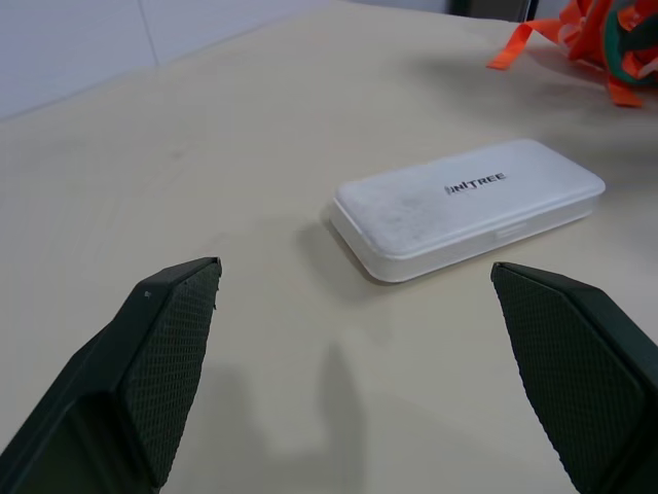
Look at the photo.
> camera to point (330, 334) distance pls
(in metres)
0.199 metres, roughly.
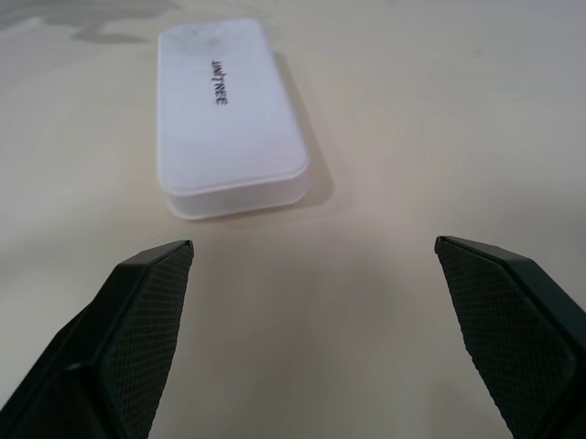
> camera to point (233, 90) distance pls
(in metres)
0.187 metres, roughly.
